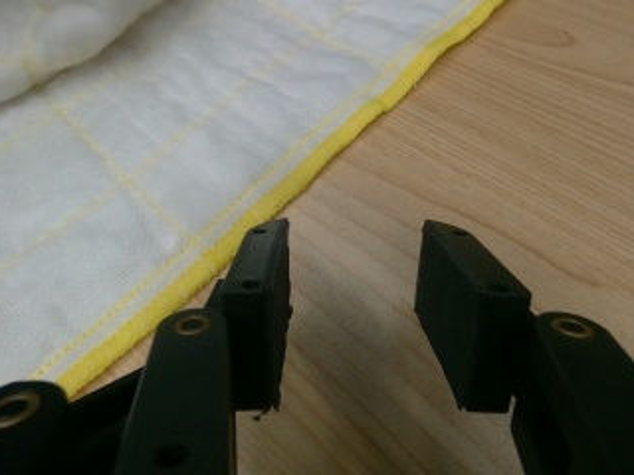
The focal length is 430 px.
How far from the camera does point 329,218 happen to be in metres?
0.133

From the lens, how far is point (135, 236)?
0.432 feet

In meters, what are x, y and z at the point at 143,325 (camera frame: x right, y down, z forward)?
(-0.048, 0.024, 0.118)

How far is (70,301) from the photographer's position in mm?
122

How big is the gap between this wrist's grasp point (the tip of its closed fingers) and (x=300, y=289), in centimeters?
1.8

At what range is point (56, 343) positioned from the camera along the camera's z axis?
0.116 meters

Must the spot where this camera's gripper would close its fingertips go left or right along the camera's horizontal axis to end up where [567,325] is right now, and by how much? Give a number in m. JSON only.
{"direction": "right", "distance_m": 0.032}

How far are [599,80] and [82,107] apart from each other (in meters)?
0.192

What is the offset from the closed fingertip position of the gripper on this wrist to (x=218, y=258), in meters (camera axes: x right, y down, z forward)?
(-0.037, 0.000, 0.015)

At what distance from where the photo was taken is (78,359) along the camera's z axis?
114mm

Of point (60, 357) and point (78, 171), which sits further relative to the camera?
point (78, 171)

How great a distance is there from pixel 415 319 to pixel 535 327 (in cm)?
5.0

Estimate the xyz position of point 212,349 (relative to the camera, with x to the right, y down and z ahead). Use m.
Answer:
(-0.015, 0.016, 0.062)

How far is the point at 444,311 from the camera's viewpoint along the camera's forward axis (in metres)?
0.084

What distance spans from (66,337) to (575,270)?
143 mm

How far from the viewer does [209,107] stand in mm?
157

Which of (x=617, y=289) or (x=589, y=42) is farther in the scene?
(x=589, y=42)

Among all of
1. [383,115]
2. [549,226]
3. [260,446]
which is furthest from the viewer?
[383,115]

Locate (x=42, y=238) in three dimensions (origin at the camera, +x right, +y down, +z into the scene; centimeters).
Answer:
(-8.6, 0.0, 13.3)

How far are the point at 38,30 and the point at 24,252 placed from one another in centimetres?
10.2

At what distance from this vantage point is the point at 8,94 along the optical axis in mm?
164

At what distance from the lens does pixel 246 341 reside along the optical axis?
0.235 ft

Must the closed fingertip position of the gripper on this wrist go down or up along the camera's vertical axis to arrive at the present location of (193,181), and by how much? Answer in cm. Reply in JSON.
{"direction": "up", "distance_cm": 2.5}

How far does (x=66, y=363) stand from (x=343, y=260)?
0.263 ft

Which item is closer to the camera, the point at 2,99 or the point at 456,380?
the point at 456,380

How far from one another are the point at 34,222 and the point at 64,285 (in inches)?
1.08

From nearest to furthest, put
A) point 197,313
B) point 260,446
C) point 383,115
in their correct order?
point 197,313
point 260,446
point 383,115
